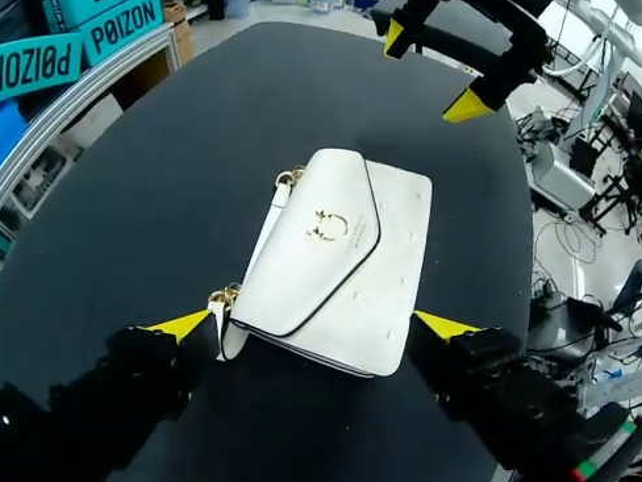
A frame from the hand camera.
Estimate how far from the lens the small gold clasp @ (326, 224) is. (Unit: cm) Format: JSON
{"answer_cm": 23.2}
Estimate how far from the lens the surface at (424, 383) is. (Unit: cm) Format: JSON
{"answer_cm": 23.0}
Estimate how far from the lens the surface at (247, 70) is. (Unit: cm) Format: JSON
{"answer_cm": 44.4}
Estimate how far from the lens the surface at (194, 24) is. (Unit: cm) Format: JSON
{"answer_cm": 237.6}
Estimate how far from the lens the surface at (145, 203) is. (Unit: cm) Format: JSON
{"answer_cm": 29.0}
Estimate how far from the lens the surface at (526, 69) is. (Unit: cm) Format: JSON
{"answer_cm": 12.7}
Tell me how far into the scene the surface at (411, 166) sits, measured from the camera. (Unit: cm) Format: JSON
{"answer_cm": 35.4}
